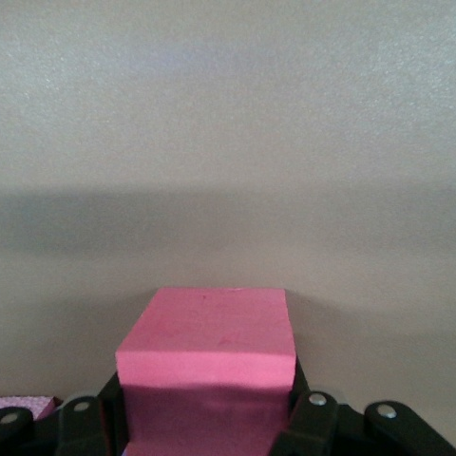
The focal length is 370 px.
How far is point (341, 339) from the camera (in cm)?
17.4
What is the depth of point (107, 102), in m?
0.16
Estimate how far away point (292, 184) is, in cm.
15.9
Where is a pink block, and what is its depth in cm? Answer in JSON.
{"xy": [206, 360], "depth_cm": 11.8}
